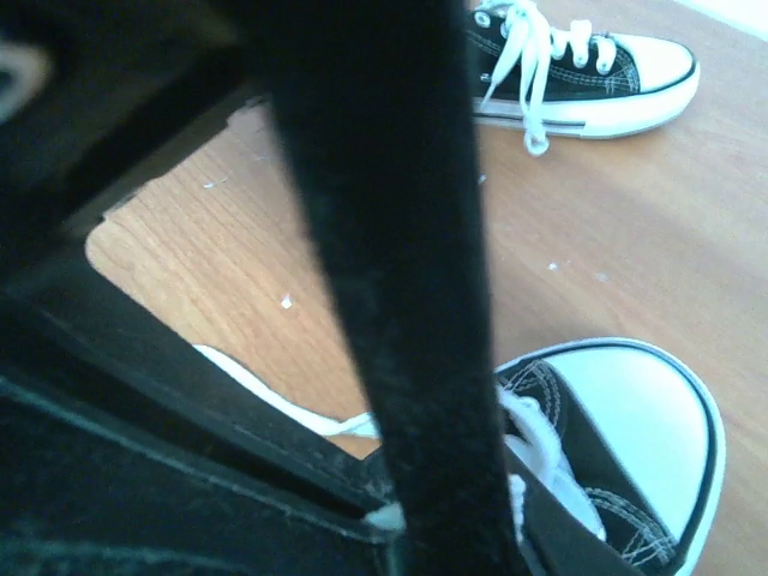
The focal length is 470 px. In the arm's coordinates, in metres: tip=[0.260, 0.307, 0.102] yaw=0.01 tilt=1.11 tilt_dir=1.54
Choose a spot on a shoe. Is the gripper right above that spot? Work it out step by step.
Shoe: at (545, 81)
Where the gripper would land: (369, 535)
Gap right in the picture ≈ 0.090 m
Gap up in the picture ≈ 0.225 m
Picture right, in the arm's axes = (cos(yaw), sin(yaw)) = (cos(0.01), sin(0.01)) = (1.000, 0.010)
Picture up, in the arm's axes = (-sin(yaw), cos(yaw)) = (-0.010, 1.000)
Move = gap right × picture right + gap up × picture up = 0.090 × (1.000, 0.010) + 0.225 × (-0.010, 1.000) = (0.088, 0.226) m
New position = tip + move = (0.260, 0.307) + (0.088, 0.226) = (0.348, 0.533) m
Length of the move = √(0.088² + 0.226²) = 0.243 m
Lined up (within 0.02 m)? 0.243 ≥ 0.02, so no
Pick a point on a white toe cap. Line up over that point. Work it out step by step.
White toe cap: at (663, 60)
Where the gripper would land: (369, 535)
Gap right in the picture ≈ 0.177 m
Gap up in the picture ≈ 0.267 m
Picture right, in the arm's axes = (cos(yaw), sin(yaw)) = (cos(0.01), sin(0.01)) = (1.000, 0.010)
Picture up, in the arm's axes = (-sin(yaw), cos(yaw)) = (-0.010, 1.000)
Move = gap right × picture right + gap up × picture up = 0.177 × (1.000, 0.010) + 0.267 × (-0.010, 1.000) = (0.174, 0.269) m
New position = tip + move = (0.260, 0.307) + (0.174, 0.269) = (0.434, 0.576) m
Length of the move = √(0.174² + 0.269²) = 0.320 m
Lined up to begin with (within 0.02 m)? 0.320 ≥ 0.02, so no
